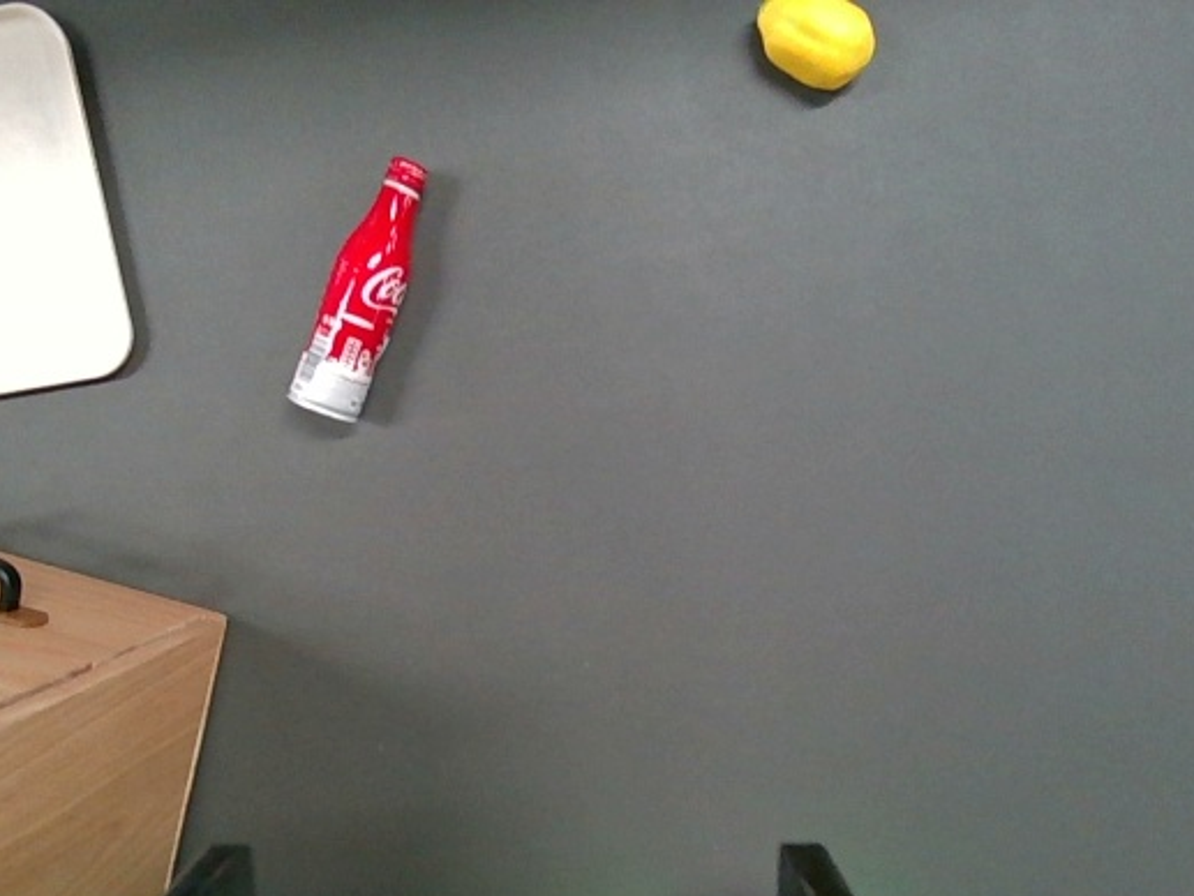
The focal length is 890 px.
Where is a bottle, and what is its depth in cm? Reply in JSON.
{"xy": [370, 275], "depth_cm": 61.6}
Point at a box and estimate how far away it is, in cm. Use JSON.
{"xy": [5, 756], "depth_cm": 43.6}
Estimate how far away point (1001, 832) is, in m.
0.713
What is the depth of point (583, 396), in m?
0.676
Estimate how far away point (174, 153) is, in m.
0.660
